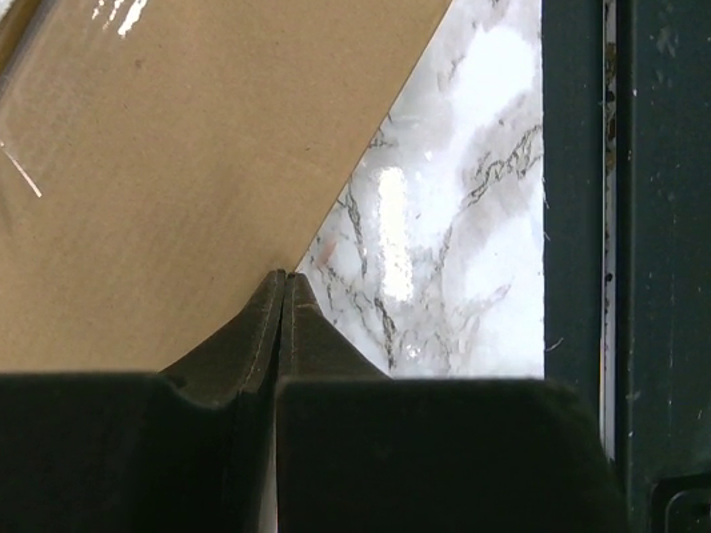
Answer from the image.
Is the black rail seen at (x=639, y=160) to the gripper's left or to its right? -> Right
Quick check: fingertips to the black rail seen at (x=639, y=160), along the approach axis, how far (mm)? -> 77 mm
